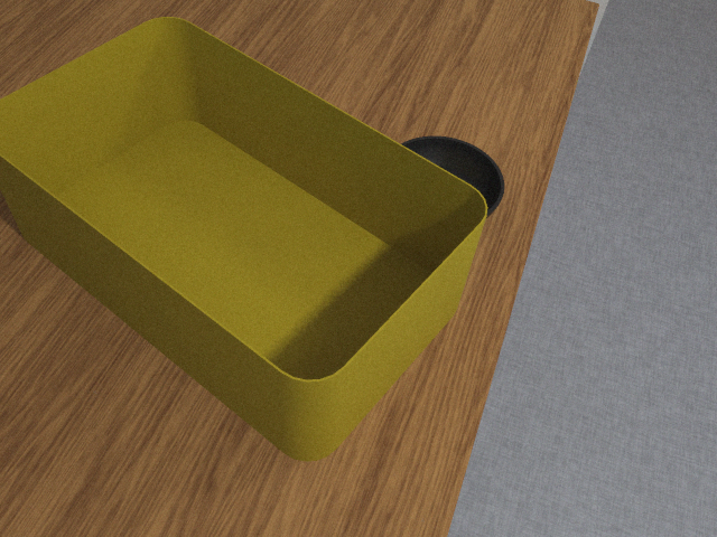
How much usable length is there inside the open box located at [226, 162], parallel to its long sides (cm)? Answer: about 40 cm
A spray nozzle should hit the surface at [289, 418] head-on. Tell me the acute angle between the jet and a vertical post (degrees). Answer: about 90 degrees
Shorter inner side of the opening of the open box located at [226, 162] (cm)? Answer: about 23 cm
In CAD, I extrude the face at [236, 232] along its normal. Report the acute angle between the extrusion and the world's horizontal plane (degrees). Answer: about 90 degrees
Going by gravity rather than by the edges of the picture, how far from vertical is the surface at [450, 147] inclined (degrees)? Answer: about 18 degrees
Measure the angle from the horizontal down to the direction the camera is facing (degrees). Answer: about 52 degrees
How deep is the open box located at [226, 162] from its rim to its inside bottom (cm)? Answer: about 13 cm
